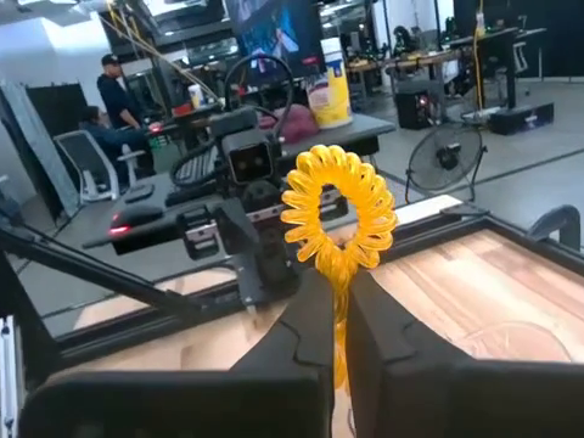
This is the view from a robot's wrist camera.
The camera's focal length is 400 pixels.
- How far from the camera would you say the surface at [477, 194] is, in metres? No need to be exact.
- I'd estimate 2.87 m.
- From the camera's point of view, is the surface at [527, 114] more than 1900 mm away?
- yes
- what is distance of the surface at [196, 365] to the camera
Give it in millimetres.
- It's about 516 mm away.
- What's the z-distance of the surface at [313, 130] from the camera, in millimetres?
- Maybe 985 mm.
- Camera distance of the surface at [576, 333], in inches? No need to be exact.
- 16 in or so.
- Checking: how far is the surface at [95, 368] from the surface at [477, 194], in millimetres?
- ~2861 mm
